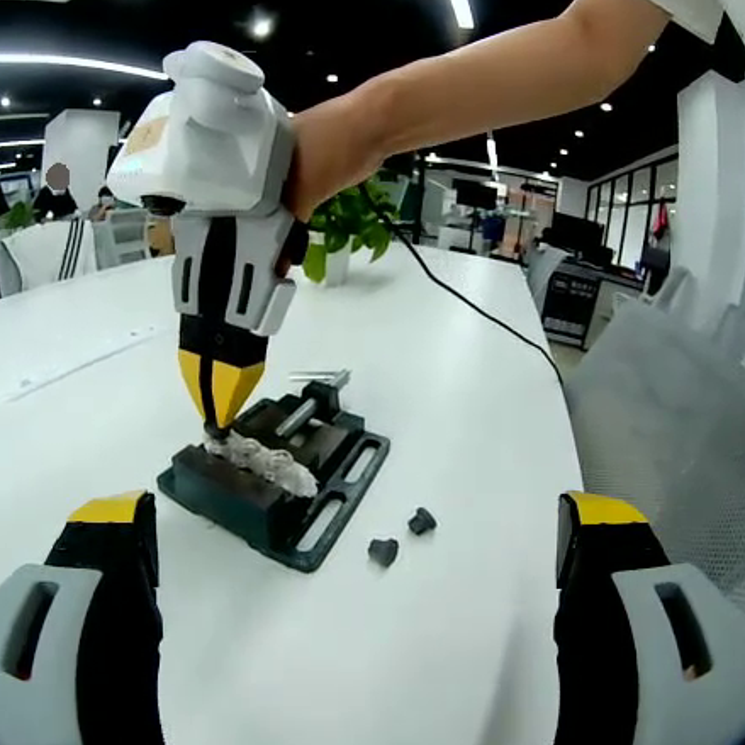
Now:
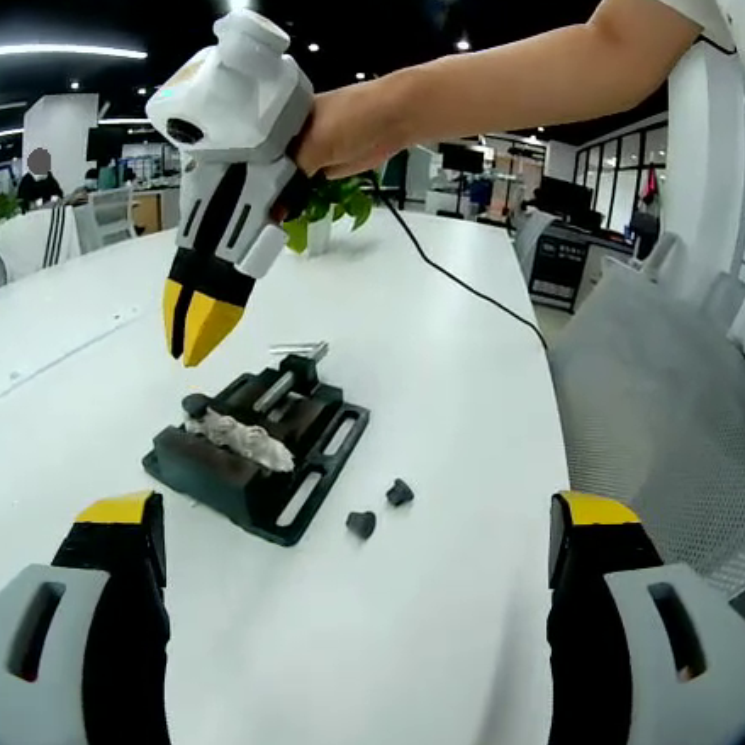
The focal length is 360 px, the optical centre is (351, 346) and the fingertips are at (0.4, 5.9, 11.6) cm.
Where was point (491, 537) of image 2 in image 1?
[508, 564]
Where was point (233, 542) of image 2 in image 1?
[250, 565]
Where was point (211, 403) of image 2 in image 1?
[234, 424]
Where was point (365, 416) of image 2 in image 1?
[386, 445]
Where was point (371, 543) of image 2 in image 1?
[392, 570]
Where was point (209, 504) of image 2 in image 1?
[226, 527]
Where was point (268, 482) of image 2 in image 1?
[290, 507]
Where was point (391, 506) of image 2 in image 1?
[412, 534]
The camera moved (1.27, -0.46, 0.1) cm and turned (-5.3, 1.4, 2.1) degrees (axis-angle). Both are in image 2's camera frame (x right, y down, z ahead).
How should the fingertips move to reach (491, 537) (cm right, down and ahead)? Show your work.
Same point in image 1: (508, 564)
Lens distortion: too large to triangulate
Depth by eye: about 20.6 cm
Right of the camera: about 9.5 cm
Down from the camera: about 13.0 cm
Offset = (right, down, depth) - fingertips = (9.5, 13.0, 20.6) - (0.4, 5.9, 11.6) = (9.1, 7.1, 9.0) cm
Between the fingers? no
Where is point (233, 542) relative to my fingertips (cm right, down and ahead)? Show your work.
Same point in image 1: (250, 565)
Lens distortion: too large to triangulate
Depth by eye: about 19.3 cm
Right of the camera: about -7.4 cm
Down from the camera: about 12.3 cm
Offset = (right, down, depth) - fingertips = (-7.4, 12.3, 19.3) - (0.4, 5.9, 11.6) = (-7.8, 6.4, 7.7) cm
Between the fingers? no
